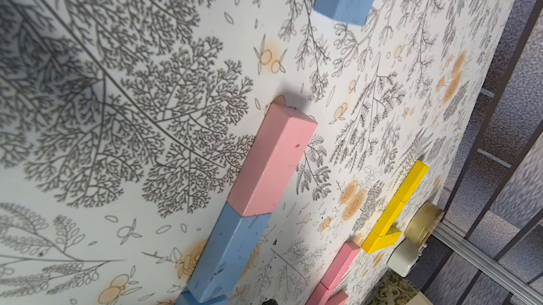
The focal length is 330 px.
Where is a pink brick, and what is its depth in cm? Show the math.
Location: (286, 131)
Edges: (245, 216), (296, 110)
Apparent size = √((296 − 245)² + (216 − 110)²) = 118 px
Real size ≈ 6.1 cm
Distance = focal length × real size / apparent size = 330 × 6.1 / 118 = 17.1 cm
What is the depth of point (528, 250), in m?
0.820
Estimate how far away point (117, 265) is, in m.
0.151
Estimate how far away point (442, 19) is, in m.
0.282
